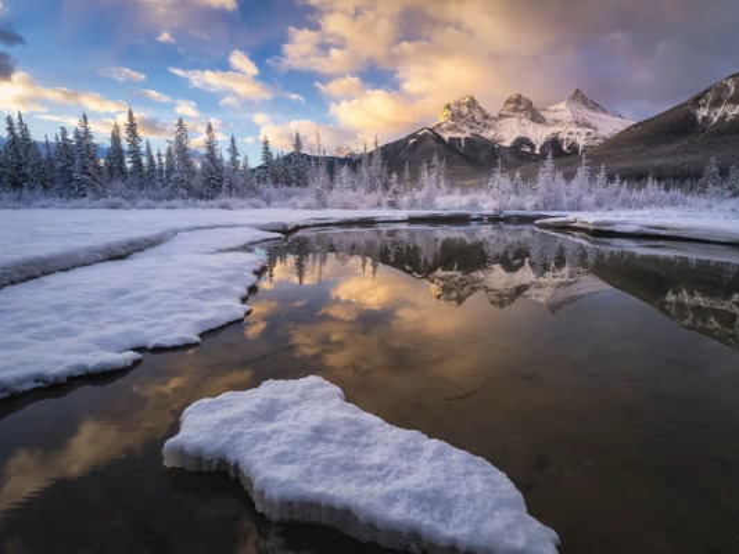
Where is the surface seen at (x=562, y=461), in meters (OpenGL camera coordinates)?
(2.28, -2.20, -4.84)

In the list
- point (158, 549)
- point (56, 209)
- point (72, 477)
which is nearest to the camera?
point (158, 549)

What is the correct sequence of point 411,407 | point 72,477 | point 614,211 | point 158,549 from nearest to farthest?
1. point 158,549
2. point 72,477
3. point 411,407
4. point 614,211

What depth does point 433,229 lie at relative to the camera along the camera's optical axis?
3653cm

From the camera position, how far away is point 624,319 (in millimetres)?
10715

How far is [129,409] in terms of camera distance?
5890mm

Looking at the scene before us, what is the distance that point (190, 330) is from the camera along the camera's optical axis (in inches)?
344

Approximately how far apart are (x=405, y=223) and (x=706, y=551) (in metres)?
39.6

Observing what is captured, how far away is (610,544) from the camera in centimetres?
369

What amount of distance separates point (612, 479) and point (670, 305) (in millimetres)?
9989

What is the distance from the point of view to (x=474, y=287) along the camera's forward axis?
14356 mm

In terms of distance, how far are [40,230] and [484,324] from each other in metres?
19.8

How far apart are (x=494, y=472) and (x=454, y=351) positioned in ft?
13.5

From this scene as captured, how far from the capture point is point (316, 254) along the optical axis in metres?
21.4

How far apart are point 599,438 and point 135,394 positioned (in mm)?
6881

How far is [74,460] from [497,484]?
4.96 metres

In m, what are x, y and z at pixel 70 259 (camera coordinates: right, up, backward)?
(-9.98, 0.58, -12.89)

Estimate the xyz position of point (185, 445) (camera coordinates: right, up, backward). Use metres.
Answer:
(-2.18, -1.98, -4.61)

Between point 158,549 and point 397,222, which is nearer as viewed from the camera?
point 158,549

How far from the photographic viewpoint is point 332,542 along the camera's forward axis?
3.64m

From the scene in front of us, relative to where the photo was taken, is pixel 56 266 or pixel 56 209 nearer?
pixel 56 266

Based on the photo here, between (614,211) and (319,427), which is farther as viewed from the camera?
(614,211)

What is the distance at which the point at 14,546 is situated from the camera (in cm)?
350
